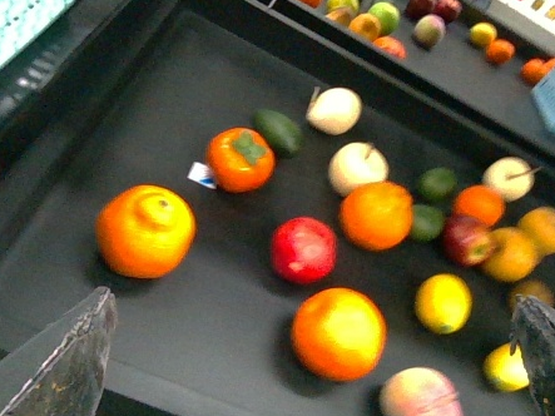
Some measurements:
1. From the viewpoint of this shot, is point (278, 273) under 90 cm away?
yes
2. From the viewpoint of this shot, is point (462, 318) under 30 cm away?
no
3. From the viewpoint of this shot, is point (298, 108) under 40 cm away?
no
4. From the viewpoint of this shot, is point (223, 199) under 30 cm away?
no
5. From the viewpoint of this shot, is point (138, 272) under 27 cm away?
no
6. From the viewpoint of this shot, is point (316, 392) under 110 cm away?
yes
